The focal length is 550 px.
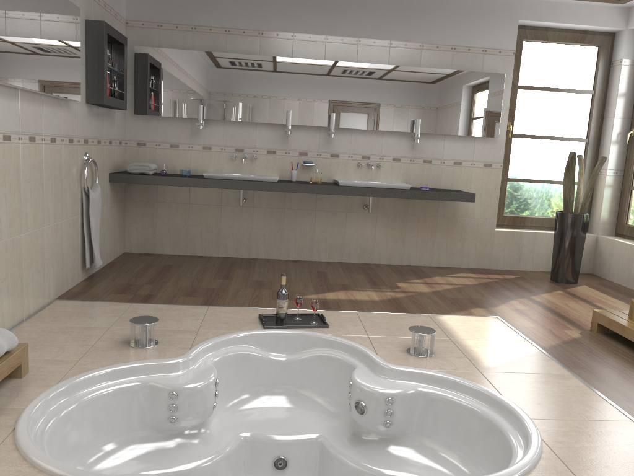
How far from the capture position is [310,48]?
5.10m

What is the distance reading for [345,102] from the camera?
512 centimetres

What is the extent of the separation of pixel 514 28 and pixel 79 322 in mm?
4556

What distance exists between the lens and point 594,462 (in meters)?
2.02

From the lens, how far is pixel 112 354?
275cm

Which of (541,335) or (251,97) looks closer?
(541,335)

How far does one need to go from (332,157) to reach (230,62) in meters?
1.27

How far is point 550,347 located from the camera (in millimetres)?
3268

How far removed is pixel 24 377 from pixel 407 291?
2.84 meters

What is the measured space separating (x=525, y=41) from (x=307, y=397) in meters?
4.21

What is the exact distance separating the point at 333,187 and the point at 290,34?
151 centimetres

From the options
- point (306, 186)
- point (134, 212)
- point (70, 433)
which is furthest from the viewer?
point (134, 212)

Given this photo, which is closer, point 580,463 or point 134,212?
point 580,463

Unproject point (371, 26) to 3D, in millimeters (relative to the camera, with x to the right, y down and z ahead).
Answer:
(504, -1968, 5111)

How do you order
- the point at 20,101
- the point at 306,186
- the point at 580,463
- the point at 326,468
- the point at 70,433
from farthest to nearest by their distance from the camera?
1. the point at 306,186
2. the point at 20,101
3. the point at 326,468
4. the point at 70,433
5. the point at 580,463

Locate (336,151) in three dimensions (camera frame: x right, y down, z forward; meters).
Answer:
(0.19, -0.83, 5.27)

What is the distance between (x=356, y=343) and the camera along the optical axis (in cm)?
307

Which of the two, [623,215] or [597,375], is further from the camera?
[623,215]

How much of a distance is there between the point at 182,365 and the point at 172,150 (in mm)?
2937

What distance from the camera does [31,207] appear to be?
3.21 meters

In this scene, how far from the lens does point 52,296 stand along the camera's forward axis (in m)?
3.59

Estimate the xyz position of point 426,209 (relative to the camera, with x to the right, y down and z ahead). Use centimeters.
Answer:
(108, -28, 542)

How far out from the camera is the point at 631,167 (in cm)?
537
